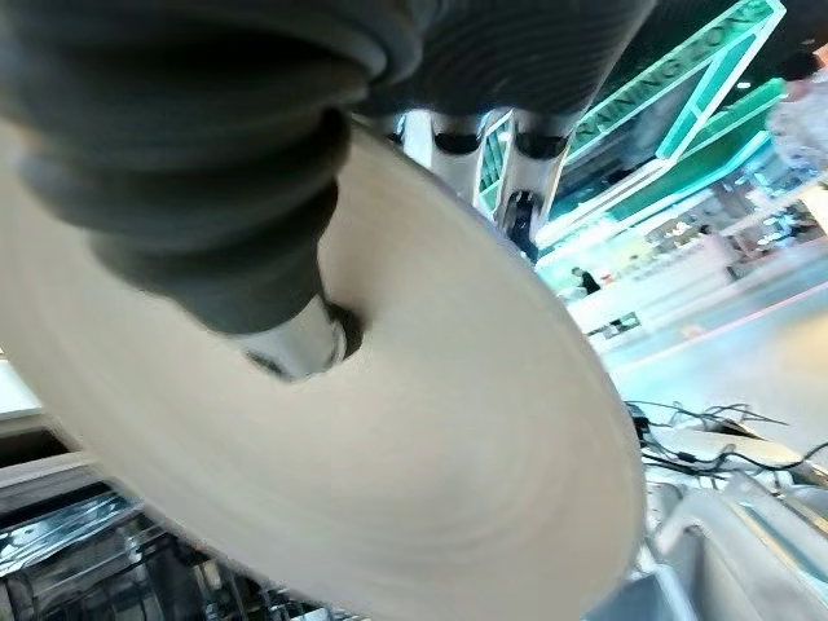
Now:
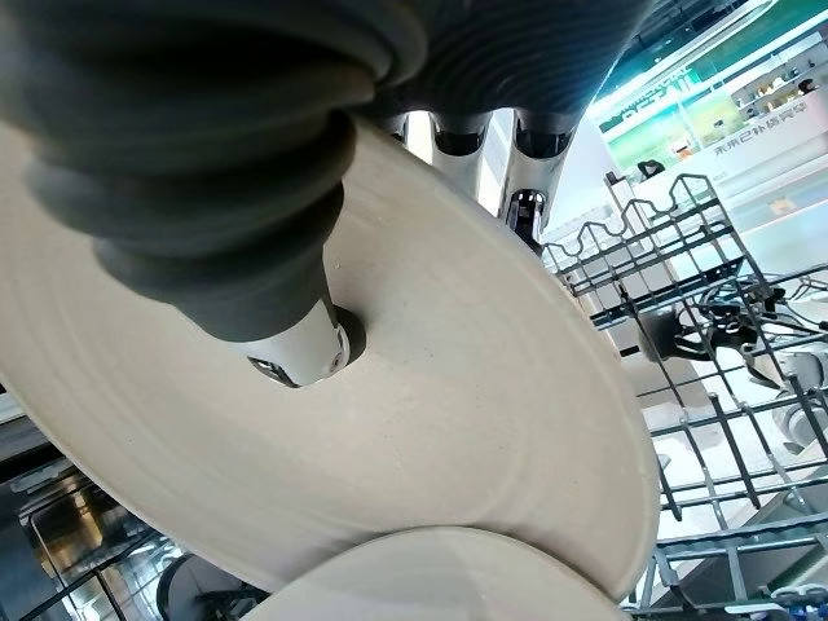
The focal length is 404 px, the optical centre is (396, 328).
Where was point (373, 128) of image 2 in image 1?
on the gripper
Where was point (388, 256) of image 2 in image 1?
moved
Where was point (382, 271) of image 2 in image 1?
moved
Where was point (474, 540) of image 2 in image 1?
out of view
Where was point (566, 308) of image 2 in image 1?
moved
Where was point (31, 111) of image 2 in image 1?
on the gripper
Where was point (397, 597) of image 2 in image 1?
out of view
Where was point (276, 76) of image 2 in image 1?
on the gripper
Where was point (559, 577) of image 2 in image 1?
out of view
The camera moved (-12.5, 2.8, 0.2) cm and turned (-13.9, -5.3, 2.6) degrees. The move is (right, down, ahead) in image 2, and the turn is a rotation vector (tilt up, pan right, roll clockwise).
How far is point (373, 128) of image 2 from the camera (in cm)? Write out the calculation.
Same point in image 1: it moves with the camera, so can't triangulate
Estimated depth ≈ 7.5 cm
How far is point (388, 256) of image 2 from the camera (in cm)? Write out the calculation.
Same point in image 1: it moved, so can't triangulate
Estimated depth ≈ 9.7 cm
